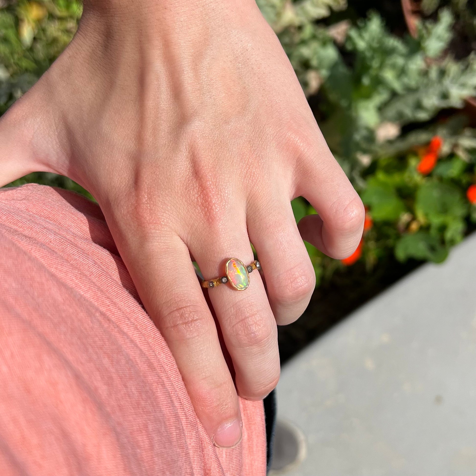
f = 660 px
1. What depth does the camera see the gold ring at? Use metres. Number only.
0.207
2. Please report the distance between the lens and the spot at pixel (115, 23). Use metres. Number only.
0.225
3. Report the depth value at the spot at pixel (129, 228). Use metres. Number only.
0.214
